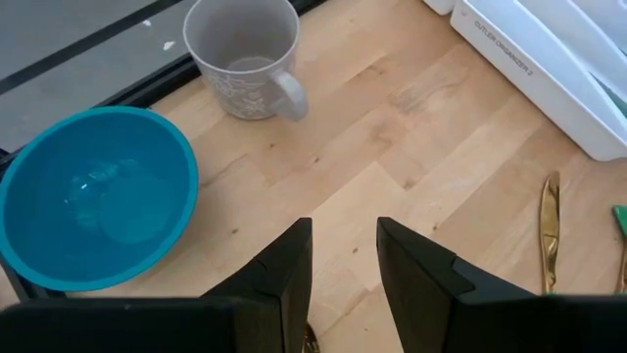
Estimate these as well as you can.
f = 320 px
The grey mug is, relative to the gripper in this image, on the left.
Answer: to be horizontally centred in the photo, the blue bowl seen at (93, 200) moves right.
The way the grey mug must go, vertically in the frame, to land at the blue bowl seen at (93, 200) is down.
